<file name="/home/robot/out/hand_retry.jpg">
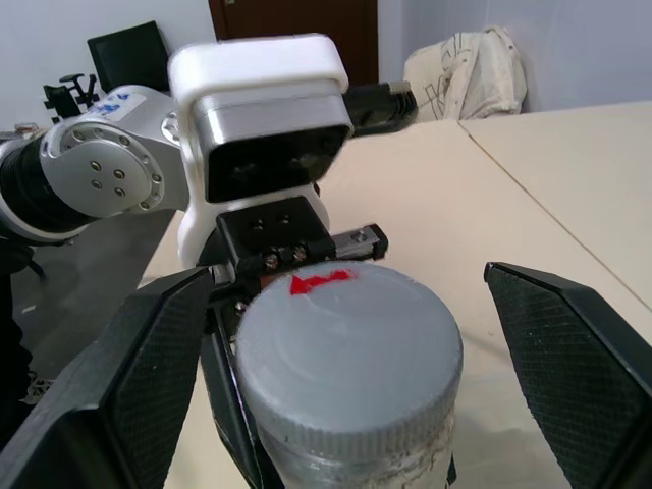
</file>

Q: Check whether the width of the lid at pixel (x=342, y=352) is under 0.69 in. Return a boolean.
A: false
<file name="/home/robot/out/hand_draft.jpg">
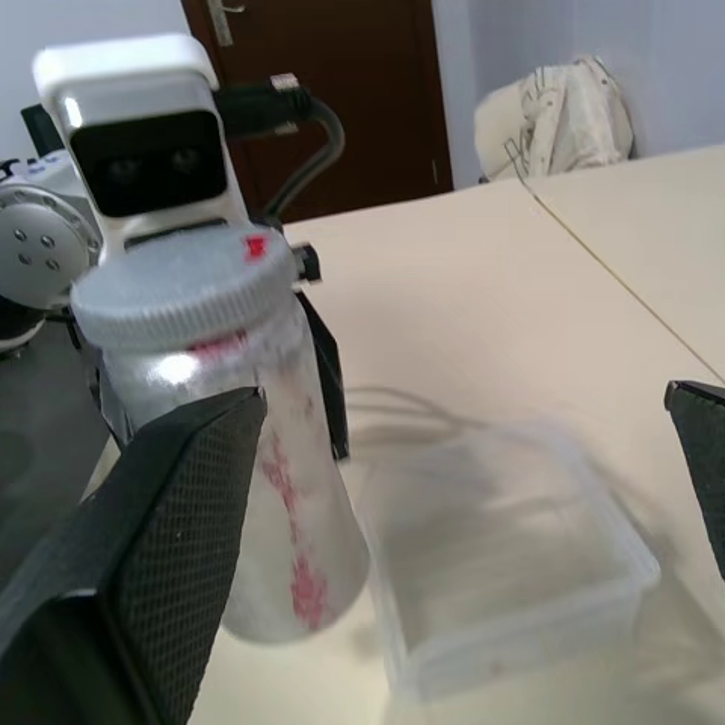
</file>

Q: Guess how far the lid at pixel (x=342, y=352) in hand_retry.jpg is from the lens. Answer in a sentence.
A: The lid at pixel (x=342, y=352) in hand_retry.jpg has a depth from the camera of 2.8 in.
